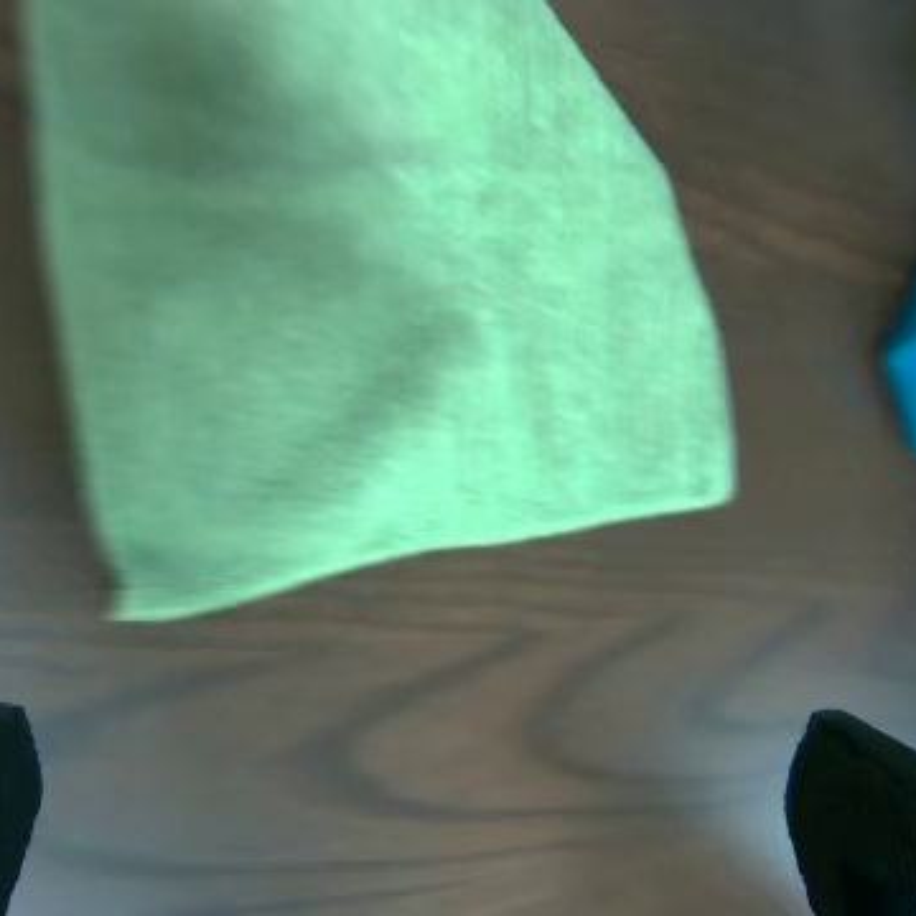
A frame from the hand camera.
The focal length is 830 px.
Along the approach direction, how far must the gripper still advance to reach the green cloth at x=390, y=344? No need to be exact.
About 9 in
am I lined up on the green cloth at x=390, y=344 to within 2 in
Yes
